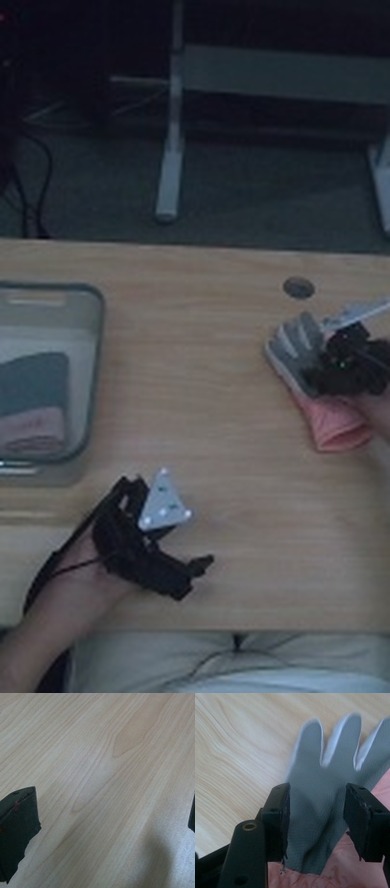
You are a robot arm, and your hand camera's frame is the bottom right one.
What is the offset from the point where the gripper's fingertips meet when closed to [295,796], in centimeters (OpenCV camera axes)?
(-1.1, -0.1, 3.2)

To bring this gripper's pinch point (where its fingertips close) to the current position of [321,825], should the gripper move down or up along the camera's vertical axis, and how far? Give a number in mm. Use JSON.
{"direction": "down", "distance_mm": 21}

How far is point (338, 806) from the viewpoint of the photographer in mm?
145

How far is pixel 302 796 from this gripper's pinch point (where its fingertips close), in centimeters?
3.3

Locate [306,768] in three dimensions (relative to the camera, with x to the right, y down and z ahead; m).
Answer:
(0.013, -0.020, 0.161)

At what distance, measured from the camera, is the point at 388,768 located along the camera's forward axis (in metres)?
0.162

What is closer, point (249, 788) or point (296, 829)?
point (296, 829)

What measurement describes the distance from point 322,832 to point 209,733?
139mm

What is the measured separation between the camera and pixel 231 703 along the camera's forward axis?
0.615ft

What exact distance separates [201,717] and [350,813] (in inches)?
6.75

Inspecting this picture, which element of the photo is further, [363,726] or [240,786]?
[363,726]

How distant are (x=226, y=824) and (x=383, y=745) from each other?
0.529 ft

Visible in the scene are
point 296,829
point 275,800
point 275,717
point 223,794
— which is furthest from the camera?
point 275,717

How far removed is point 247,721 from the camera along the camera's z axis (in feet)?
0.592

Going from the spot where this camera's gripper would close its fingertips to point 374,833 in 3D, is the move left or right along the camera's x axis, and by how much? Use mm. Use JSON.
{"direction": "right", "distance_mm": 21}

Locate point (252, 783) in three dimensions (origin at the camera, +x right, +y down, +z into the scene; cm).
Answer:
(-3.5, -0.6, 15.6)

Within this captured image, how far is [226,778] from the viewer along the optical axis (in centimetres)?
15.7

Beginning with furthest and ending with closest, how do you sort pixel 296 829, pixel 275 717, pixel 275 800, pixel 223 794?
pixel 275 717 > pixel 223 794 > pixel 296 829 > pixel 275 800

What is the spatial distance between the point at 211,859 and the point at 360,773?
0.467ft

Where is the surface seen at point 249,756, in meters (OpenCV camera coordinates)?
(-0.039, -0.031, 0.166)

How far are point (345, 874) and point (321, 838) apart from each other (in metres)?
0.029

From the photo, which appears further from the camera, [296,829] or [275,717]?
[275,717]

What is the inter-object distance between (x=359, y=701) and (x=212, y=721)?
0.531 feet

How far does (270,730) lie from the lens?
17.8 centimetres

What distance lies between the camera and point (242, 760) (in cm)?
16.4

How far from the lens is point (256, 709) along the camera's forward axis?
186mm

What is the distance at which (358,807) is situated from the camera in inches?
3.24
